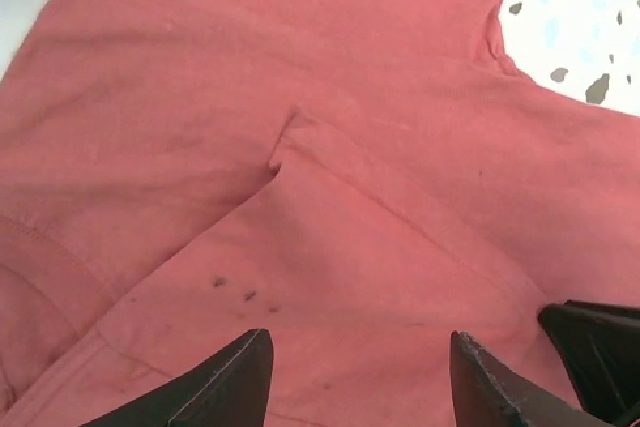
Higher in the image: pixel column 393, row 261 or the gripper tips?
pixel column 393, row 261
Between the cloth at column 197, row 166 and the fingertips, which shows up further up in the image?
the cloth at column 197, row 166
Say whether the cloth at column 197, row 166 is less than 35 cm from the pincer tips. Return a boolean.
true
